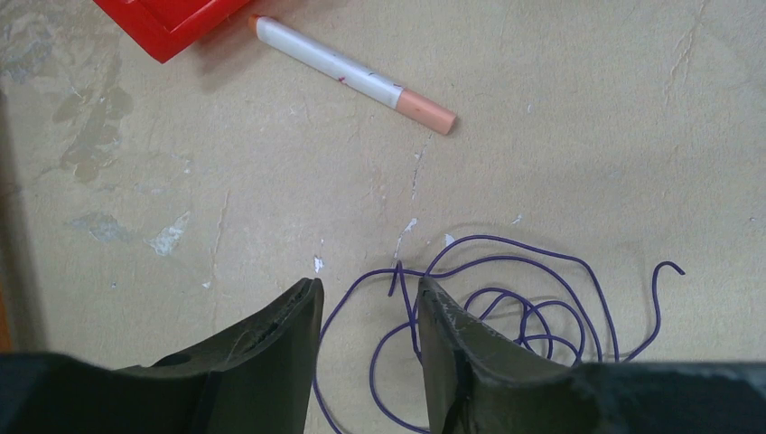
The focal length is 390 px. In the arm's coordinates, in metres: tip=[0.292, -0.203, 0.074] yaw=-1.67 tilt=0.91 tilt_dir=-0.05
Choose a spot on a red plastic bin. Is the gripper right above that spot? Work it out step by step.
Red plastic bin: at (163, 23)
Spot straight below the gripper: (381, 275)
Error right in the picture ≈ -0.099 m
Error up in the picture ≈ 0.121 m
Picture right, in the arm's axes = (cos(yaw), sin(yaw)) = (cos(-1.67), sin(-1.67)) = (-0.099, -0.995)
Picture up, in the arm's axes = (-sin(yaw), cos(yaw)) = (0.995, -0.099)
Move = error right × picture right + error up × picture up = -0.099 × (-0.099, -0.995) + 0.121 × (0.995, -0.099) = (0.130, 0.087) m
Goal = tip + move = (0.292, -0.203) + (0.130, 0.087) = (0.422, -0.116) m
Length of the move = √(0.130² + 0.087²) = 0.156 m
Lined up (within 0.02 m)? 0.156 ≥ 0.02, so no
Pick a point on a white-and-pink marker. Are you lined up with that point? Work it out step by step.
White-and-pink marker: at (275, 33)
Spot straight below the gripper: (381, 275)
Error right in the picture ≈ -0.055 m
Error up in the picture ≈ 0.128 m
Picture right, in the arm's axes = (cos(yaw), sin(yaw)) = (cos(-1.67), sin(-1.67)) = (-0.099, -0.995)
Picture up, in the arm's axes = (-sin(yaw), cos(yaw)) = (0.995, -0.099)
Move = error right × picture right + error up × picture up = -0.055 × (-0.099, -0.995) + 0.128 × (0.995, -0.099) = (0.133, 0.042) m
Goal = tip + move = (0.292, -0.203) + (0.133, 0.042) = (0.425, -0.161) m
Length of the move = √(0.133² + 0.042²) = 0.139 m
Lined up (within 0.02 m)? 0.139 ≥ 0.02, so no
